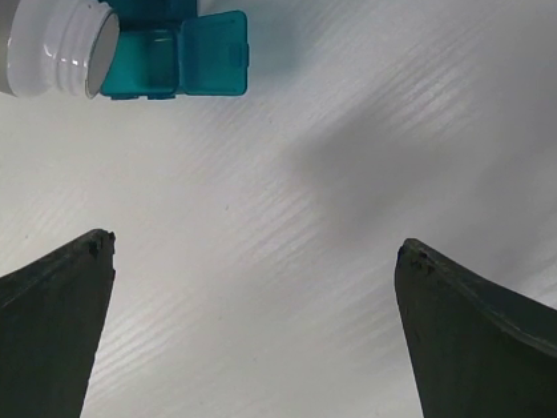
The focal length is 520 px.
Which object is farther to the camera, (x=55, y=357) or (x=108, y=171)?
(x=108, y=171)

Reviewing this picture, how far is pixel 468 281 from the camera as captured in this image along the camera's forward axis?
109 mm

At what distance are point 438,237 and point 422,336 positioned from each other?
80 mm

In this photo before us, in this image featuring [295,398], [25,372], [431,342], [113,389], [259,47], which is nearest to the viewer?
[25,372]

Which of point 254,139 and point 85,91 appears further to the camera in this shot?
point 254,139

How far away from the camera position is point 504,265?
0.193m

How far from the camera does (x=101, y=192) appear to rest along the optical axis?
253 millimetres

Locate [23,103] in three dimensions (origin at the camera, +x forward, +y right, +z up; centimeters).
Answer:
(25.9, -13.1, 5.4)

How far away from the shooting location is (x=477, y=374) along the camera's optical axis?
94 mm

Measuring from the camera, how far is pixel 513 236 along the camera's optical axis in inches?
7.47

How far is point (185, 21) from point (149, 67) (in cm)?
2.5

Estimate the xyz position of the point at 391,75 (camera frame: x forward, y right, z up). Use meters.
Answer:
(0.193, 0.042, 0.050)

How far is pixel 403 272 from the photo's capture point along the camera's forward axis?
14.3 cm

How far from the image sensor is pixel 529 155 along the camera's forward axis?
18.2 cm

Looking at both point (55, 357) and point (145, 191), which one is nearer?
point (55, 357)

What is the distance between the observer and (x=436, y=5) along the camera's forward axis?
7.16 inches

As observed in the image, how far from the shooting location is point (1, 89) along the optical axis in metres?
0.176

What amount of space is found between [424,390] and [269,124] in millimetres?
124

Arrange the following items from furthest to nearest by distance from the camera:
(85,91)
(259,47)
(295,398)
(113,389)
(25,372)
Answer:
(113,389)
(295,398)
(259,47)
(85,91)
(25,372)

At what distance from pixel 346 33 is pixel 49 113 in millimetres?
154

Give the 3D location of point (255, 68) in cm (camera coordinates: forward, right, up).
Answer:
(21.1, -0.9, 5.8)

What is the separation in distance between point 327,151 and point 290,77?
33 mm

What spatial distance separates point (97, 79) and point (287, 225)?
0.095 m
